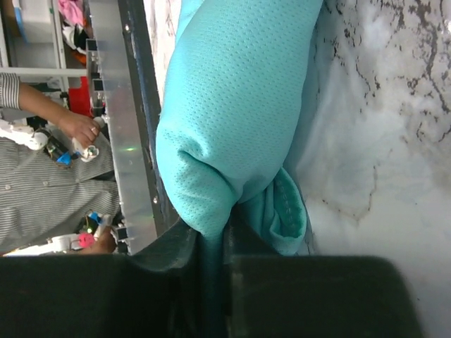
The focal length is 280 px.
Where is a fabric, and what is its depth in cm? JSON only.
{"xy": [237, 70], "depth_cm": 9.1}
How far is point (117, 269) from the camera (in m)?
0.040
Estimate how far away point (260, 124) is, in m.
0.098
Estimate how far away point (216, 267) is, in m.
0.104
